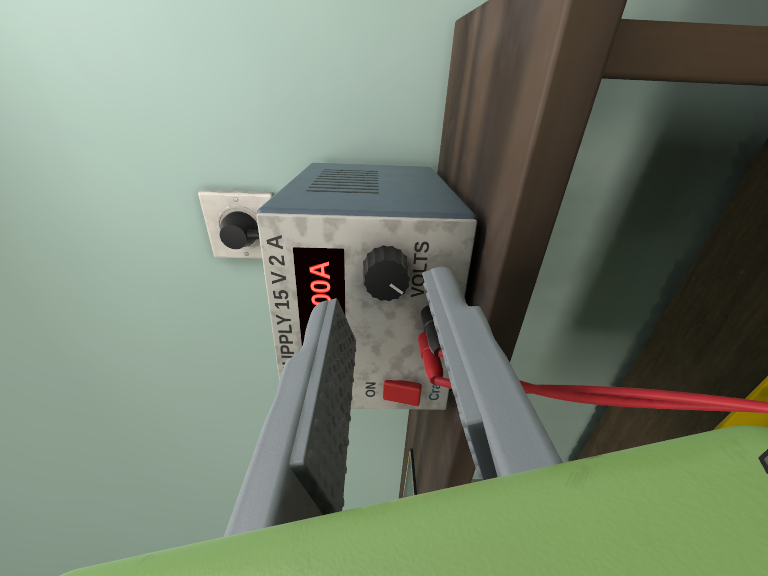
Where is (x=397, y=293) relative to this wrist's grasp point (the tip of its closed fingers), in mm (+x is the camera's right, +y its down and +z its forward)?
(5, 0, 9)

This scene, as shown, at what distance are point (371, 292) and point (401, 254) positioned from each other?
0.022 m

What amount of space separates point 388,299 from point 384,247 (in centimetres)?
2.4

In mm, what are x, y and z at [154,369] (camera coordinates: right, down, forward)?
(-297, 106, 444)

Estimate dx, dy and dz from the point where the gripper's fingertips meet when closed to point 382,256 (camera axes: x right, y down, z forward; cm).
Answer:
(-0.2, -1.6, 0.4)

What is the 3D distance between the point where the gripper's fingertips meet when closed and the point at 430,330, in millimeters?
30

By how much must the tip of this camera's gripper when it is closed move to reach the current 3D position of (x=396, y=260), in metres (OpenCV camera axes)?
(0.004, -0.014, 0.004)

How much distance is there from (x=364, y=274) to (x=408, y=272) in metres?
0.020

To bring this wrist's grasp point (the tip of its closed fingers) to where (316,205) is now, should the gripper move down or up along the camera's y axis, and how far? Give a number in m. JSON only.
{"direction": "up", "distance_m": 0.041}

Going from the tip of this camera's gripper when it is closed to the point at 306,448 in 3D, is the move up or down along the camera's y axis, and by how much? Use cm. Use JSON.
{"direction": "down", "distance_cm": 3.2}

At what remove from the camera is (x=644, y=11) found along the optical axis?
0.840ft

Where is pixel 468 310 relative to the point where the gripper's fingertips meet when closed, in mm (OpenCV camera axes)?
(23, 4, -50)

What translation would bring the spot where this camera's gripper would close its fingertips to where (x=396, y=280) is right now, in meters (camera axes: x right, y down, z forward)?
(0.004, -0.005, 0.005)

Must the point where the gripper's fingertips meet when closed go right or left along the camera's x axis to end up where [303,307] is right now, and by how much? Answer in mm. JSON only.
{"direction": "left", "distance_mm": 42}

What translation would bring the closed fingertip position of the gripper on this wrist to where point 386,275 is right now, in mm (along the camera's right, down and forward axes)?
(0, -8, 4)

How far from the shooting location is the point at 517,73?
12.8cm

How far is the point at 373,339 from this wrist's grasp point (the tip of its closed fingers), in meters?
0.048

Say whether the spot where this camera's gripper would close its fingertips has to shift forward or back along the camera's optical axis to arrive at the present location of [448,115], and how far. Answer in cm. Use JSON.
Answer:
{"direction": "forward", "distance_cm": 10.2}

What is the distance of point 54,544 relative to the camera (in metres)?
0.704

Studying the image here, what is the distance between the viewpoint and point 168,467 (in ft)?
1.849
